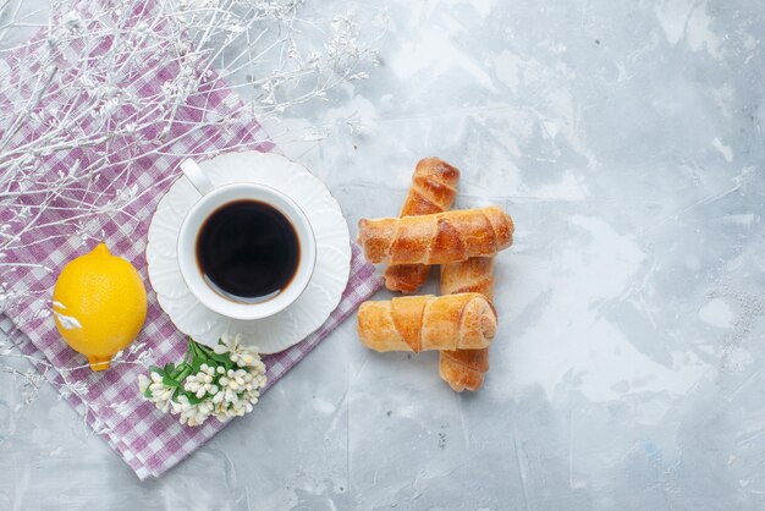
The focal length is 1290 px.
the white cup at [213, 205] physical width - 9.2cm.
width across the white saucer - 14.5cm.
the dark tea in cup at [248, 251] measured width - 7.1cm.
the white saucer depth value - 92.1cm.
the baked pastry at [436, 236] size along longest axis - 10.9cm.
